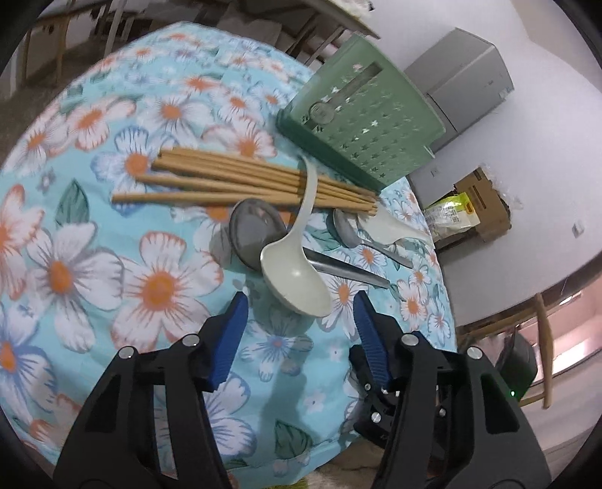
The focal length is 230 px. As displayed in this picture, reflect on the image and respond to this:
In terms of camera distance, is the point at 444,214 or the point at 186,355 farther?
the point at 444,214

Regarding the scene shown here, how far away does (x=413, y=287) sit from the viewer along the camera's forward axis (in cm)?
26.5

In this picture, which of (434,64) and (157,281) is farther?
(434,64)

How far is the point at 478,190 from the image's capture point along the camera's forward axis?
1.337 m

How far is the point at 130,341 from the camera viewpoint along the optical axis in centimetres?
8.1

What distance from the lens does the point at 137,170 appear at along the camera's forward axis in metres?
0.116

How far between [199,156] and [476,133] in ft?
8.303

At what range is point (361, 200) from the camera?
25.0 cm

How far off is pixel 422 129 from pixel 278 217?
0.193 meters

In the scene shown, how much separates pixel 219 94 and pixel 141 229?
15.7 centimetres

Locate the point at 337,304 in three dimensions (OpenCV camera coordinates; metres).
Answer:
(0.027, 0.051, 0.174)

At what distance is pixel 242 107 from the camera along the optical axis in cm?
19.5

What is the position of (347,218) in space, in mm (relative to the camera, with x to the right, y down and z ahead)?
(47, -22, 237)

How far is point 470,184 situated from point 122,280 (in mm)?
1952

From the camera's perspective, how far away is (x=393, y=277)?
0.245 meters

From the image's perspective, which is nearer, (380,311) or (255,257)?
(255,257)

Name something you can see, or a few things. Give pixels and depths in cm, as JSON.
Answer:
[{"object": "steel ladle", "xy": [256, 230], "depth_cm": 14.3}, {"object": "cream ladle", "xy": [297, 278], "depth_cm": 14.9}, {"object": "flowered tablecloth", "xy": [162, 282], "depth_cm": 10.5}]

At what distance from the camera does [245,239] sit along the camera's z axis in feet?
0.441
